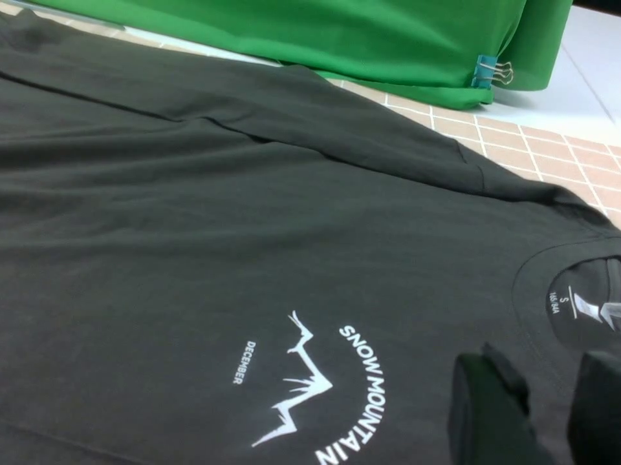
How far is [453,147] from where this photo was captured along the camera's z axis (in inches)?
19.60

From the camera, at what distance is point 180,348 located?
28.9 cm

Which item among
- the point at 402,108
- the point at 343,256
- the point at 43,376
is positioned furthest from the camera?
the point at 402,108

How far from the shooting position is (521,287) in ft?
1.22

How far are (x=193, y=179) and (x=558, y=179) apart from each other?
30.2 cm

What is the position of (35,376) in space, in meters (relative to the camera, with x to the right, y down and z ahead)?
(-0.122, 0.064, 0.263)

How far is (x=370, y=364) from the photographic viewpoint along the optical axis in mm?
301

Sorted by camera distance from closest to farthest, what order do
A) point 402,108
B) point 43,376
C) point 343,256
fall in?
point 43,376, point 343,256, point 402,108

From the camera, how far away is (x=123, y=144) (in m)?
0.42

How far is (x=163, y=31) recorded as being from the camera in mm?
614

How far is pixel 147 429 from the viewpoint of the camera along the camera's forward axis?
0.822ft

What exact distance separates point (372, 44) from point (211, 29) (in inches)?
6.51

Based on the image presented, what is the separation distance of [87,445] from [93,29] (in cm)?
47.8

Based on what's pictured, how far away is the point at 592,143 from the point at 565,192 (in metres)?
0.14

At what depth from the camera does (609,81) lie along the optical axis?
73.0cm

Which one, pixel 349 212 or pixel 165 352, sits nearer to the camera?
pixel 165 352

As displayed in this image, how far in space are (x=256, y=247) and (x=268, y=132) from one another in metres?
0.14

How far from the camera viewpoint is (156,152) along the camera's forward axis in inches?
16.72

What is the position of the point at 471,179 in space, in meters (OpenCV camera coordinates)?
(0.126, -0.042, 0.459)

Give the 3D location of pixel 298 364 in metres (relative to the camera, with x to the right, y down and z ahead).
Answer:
(-0.006, 0.066, 0.292)

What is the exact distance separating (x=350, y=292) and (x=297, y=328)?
0.05m

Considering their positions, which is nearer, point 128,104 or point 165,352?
point 165,352
